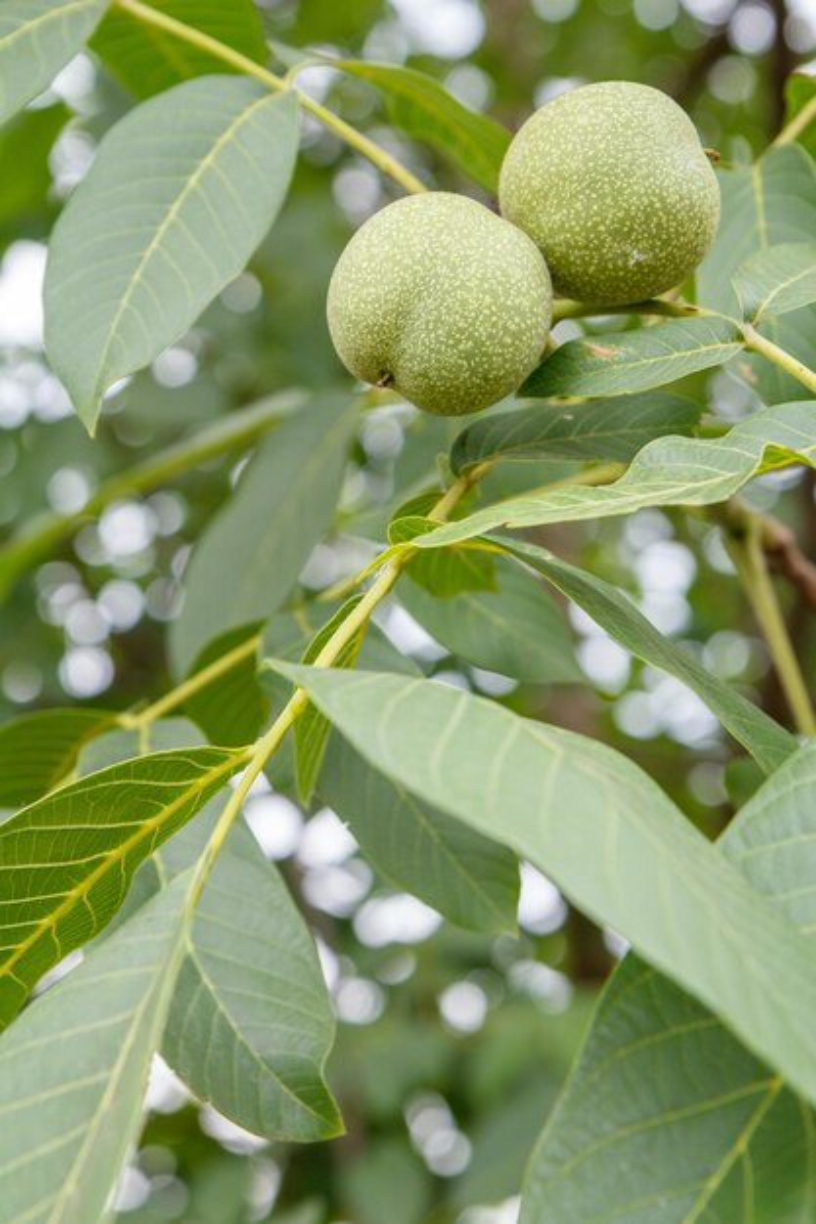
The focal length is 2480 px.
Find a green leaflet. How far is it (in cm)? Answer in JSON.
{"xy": [239, 976], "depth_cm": 49.2}
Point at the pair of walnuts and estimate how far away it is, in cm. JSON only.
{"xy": [544, 239], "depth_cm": 51.5}
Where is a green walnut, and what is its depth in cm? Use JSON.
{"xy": [441, 304], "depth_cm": 49.3}
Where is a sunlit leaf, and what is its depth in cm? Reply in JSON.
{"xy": [163, 225], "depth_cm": 54.3}
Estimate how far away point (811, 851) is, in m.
0.403
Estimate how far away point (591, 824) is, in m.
0.374
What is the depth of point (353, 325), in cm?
50.7
